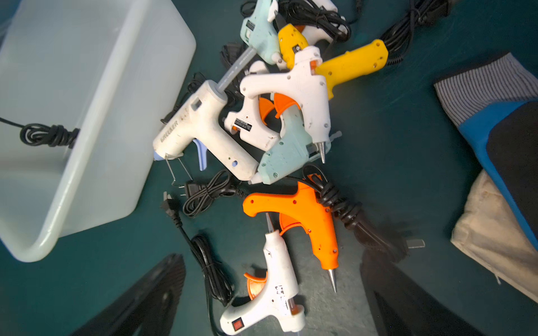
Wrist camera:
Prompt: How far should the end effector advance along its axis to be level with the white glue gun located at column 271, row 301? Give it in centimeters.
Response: 7.1cm

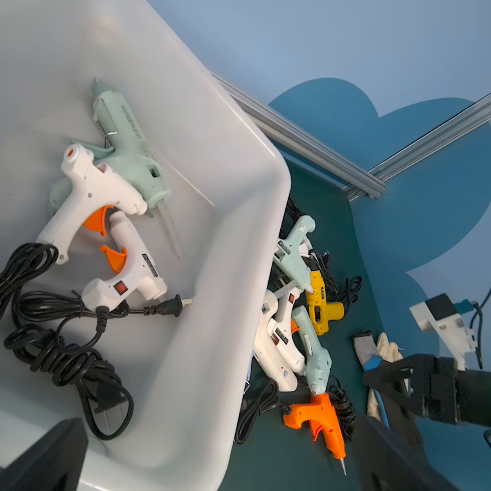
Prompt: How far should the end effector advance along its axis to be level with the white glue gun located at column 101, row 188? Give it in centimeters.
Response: 21.0cm

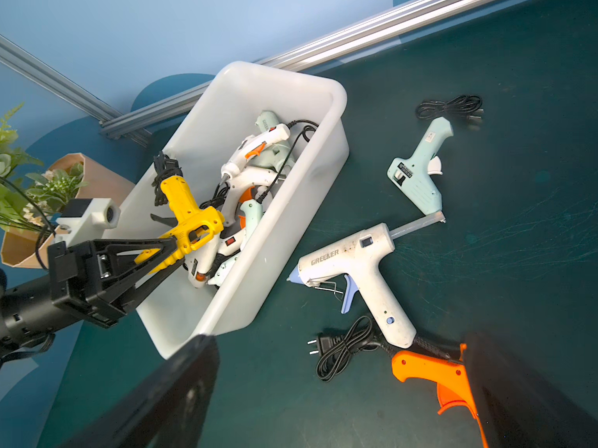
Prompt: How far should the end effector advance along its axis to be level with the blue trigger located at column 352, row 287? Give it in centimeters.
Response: 21.7cm

